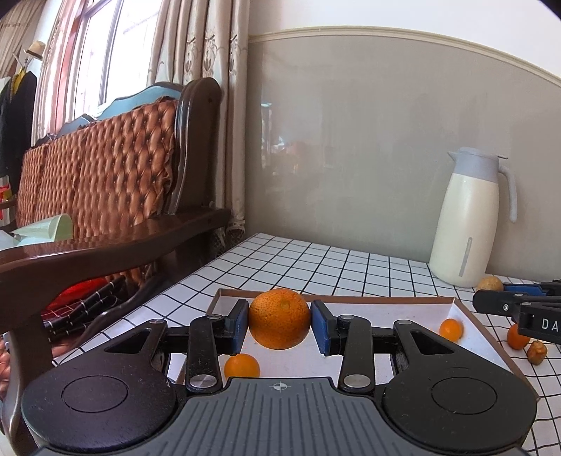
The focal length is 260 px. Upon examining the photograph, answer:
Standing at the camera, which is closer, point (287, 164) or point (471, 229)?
point (471, 229)

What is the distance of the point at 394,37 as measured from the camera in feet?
1.463

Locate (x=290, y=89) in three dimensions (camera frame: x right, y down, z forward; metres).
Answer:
(0.025, -0.387, 0.584)

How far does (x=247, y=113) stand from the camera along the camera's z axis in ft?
2.112

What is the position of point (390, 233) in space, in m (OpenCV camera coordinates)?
(0.265, -0.023, 0.595)

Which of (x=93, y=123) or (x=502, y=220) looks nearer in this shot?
(x=502, y=220)

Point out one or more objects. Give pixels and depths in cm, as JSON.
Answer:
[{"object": "shallow white box", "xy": [467, 318], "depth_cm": 27.5}, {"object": "wooden sofa", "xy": [115, 196], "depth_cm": 58.8}]

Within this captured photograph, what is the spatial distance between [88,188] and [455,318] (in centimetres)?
95.6

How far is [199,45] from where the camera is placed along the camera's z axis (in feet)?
1.805

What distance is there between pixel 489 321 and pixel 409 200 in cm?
33.4

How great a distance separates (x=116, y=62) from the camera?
0.923 m

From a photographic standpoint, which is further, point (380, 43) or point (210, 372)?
point (380, 43)

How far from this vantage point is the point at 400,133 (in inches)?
20.61

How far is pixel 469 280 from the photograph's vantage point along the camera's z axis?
41.7cm

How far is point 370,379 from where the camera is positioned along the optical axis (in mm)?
61

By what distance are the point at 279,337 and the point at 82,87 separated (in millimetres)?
2047

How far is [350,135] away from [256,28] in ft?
1.414

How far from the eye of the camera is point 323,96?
1.845 ft
